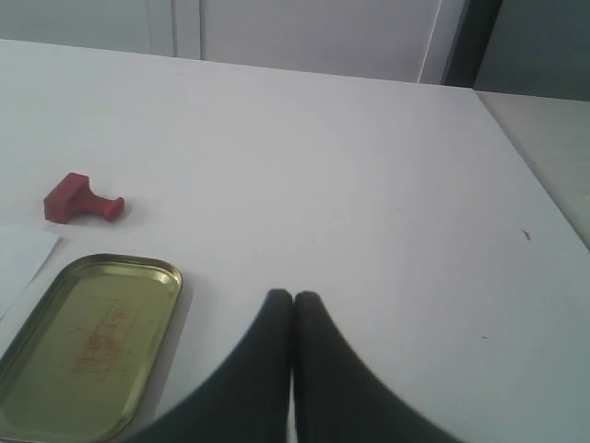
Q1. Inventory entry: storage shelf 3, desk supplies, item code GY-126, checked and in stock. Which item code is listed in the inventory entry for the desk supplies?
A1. GY-126

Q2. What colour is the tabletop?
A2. The tabletop is white.

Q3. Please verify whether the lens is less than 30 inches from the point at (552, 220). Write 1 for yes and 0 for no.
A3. 1

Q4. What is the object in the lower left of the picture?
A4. A shallow gold metal tin or lid

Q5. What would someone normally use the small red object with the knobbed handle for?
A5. Probably stamping marks onto paper

